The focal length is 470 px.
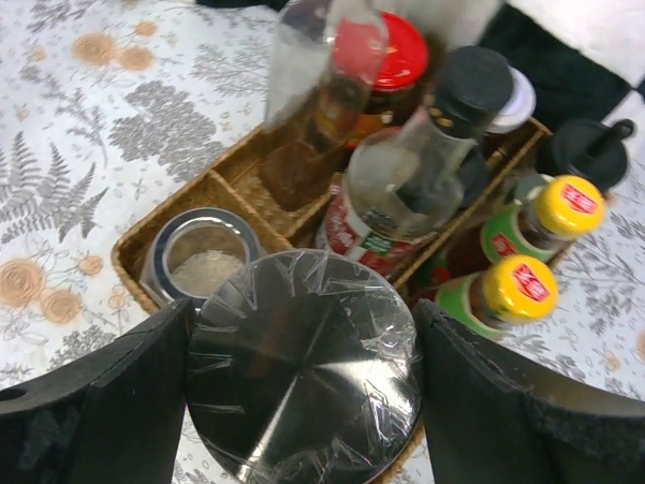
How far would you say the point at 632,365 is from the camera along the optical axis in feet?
1.409

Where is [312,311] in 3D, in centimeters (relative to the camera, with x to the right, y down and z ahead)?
(-0.3, 1.9, 12.3)

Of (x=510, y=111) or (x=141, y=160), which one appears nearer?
(x=510, y=111)

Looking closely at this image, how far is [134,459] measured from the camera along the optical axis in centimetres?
9.3

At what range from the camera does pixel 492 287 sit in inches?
8.90

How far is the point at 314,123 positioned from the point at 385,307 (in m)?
0.209

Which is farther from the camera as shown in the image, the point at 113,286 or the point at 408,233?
the point at 113,286

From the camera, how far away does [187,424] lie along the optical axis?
1.135ft

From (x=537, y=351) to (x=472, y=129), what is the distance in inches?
11.80

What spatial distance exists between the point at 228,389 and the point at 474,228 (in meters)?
0.238

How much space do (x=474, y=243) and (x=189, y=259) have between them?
214 millimetres

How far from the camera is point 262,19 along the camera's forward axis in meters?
0.493

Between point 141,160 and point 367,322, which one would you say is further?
point 141,160

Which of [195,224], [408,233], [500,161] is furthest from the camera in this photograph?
[500,161]

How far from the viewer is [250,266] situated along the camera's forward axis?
0.428 feet

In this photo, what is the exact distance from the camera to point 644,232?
483mm

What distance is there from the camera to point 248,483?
0.110m

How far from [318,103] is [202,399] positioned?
0.214 metres

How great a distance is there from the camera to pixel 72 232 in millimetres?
382

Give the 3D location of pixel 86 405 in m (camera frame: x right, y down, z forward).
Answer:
(-0.039, 0.027, 0.073)

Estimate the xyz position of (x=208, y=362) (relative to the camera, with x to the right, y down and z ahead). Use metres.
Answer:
(-0.030, 0.032, 0.120)

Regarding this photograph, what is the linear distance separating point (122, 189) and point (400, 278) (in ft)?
0.824

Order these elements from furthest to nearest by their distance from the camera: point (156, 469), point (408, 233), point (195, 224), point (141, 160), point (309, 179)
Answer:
point (141, 160) > point (309, 179) > point (195, 224) > point (408, 233) > point (156, 469)
